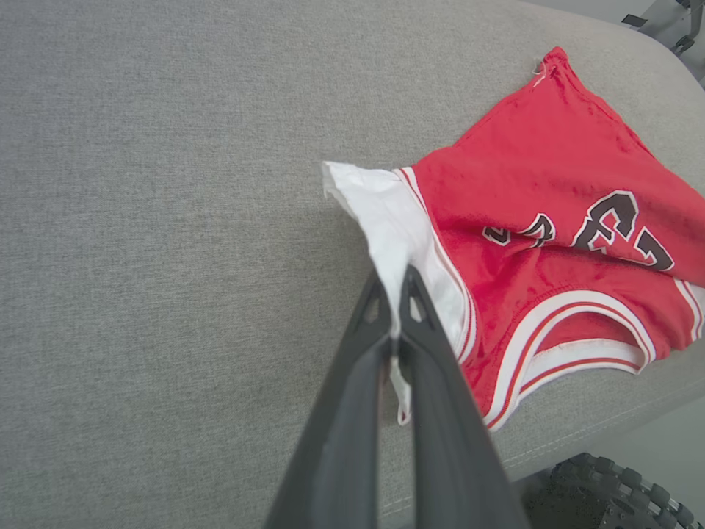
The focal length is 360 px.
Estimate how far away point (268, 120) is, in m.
0.244
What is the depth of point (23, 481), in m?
0.151
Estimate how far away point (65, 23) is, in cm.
22.9
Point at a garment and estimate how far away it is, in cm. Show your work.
Pixel: (572, 250)
Opposite edges: (494, 107), (634, 373)
Apparent size = √((634 − 494)² + (373 − 107)²) = 301 px
Real size ≈ 24.7 cm
Distance from the camera = focal length × real size ÷ apparent size = 360 × 24.7 ÷ 301 = 29.5 cm
